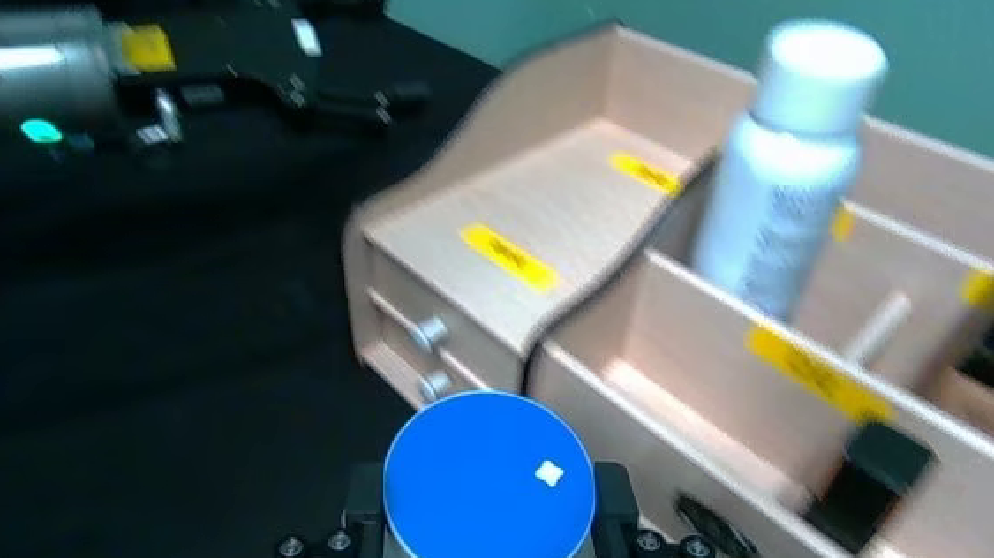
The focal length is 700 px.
Next: overall length of the bottle at x=791, y=154. A rough figure will do. Spell it out.
Answer: Ninety-eight millimetres
how wide the bottle at x=791, y=154 is? A rough figure will do. Spell it out.
Answer: Forty-two millimetres
How far away does the bottle at x=791, y=154 sit from the point where this was shot? A rough figure will do. Spell it out.
Answer: Two hundred twenty-six millimetres
